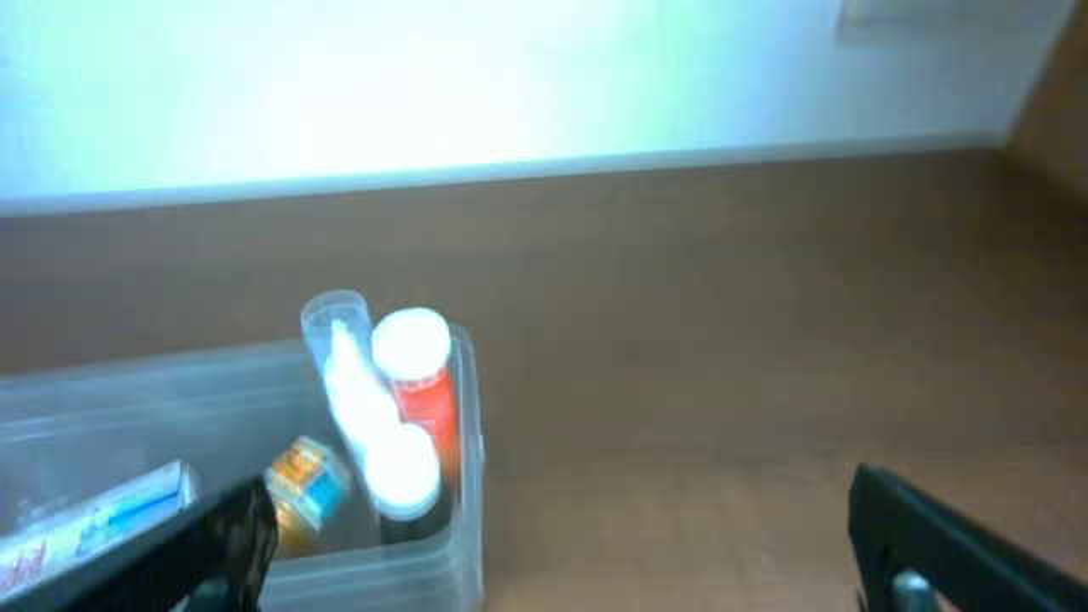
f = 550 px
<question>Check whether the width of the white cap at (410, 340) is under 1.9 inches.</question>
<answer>Yep.</answer>
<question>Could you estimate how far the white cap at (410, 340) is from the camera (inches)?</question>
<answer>9.7 inches.</answer>
